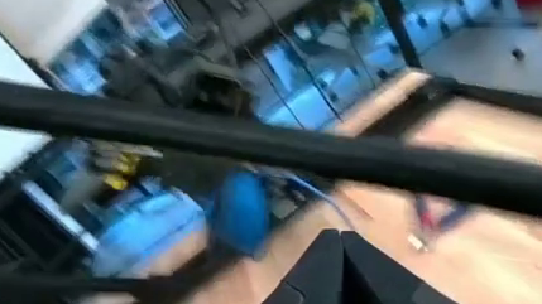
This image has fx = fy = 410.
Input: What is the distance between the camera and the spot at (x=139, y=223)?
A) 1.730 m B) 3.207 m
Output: B
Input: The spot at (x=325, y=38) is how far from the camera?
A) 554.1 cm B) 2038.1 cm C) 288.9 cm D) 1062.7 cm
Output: C
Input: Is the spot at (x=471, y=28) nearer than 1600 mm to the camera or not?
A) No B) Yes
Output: A
